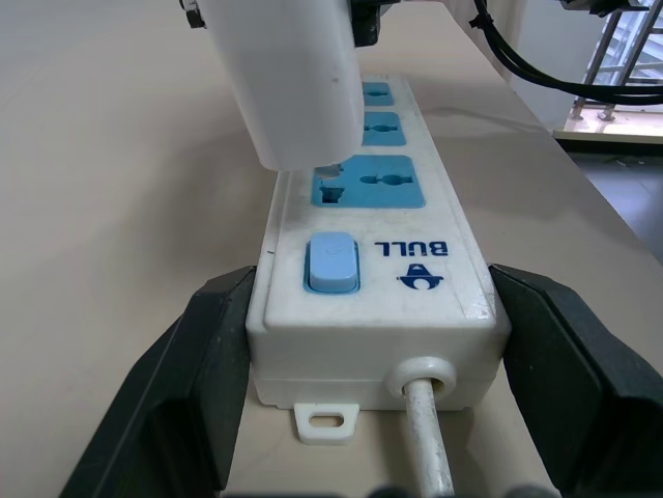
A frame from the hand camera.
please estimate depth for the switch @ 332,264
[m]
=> 0.093 m
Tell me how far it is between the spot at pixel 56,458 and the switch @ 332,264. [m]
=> 0.078 m
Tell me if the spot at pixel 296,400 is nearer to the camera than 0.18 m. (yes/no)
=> Yes
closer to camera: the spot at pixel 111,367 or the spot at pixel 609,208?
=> The spot at pixel 111,367
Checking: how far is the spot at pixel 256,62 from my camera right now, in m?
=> 0.068 m
